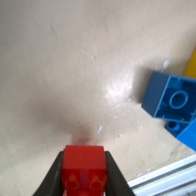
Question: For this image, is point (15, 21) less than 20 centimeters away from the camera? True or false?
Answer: True.

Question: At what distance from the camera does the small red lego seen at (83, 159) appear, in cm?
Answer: The small red lego seen at (83, 159) sits about 8.0 centimeters away.

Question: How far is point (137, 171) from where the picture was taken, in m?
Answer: I'd estimate 0.144 meters.

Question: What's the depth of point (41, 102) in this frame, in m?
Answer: It's roughly 0.098 meters from the lens.

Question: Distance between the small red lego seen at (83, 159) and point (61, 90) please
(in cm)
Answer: 5.6 centimeters or so.

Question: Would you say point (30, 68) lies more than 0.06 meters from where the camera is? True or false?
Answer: True.

